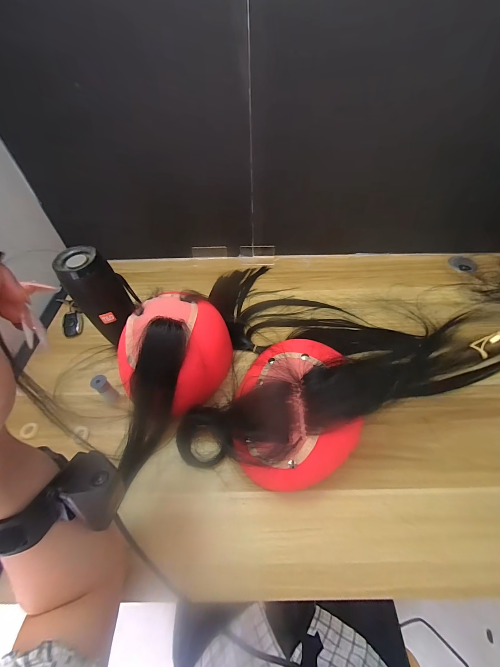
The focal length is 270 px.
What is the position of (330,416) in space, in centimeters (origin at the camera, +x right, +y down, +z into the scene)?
(8.5, 8.8, 28.9)

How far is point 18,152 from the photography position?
1.549 feet

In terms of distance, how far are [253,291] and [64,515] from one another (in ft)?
1.54

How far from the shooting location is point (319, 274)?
0.63 m

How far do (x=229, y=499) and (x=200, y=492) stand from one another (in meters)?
0.04

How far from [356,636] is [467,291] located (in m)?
0.62

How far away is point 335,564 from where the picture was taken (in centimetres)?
31.2

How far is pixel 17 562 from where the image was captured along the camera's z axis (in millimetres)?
224

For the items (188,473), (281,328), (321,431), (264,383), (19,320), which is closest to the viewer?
(19,320)

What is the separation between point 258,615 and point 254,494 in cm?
23.3

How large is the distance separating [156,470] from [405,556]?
31.9cm

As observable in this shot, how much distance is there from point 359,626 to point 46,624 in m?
0.45

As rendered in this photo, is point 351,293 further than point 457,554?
Yes

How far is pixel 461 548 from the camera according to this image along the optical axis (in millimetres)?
326

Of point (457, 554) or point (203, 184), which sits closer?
point (457, 554)

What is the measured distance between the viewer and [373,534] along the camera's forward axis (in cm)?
32.4

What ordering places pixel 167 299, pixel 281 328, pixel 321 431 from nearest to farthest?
pixel 321 431
pixel 167 299
pixel 281 328

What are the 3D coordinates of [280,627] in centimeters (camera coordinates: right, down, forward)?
(4.5, 43.2, 40.2)

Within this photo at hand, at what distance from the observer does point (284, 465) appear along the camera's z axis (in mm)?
294

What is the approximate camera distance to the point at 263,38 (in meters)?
0.47

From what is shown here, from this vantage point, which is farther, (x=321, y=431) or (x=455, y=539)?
(x=455, y=539)

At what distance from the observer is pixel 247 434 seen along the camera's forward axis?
1.034 ft

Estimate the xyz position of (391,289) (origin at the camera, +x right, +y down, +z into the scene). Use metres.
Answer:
(0.298, -0.093, 0.576)
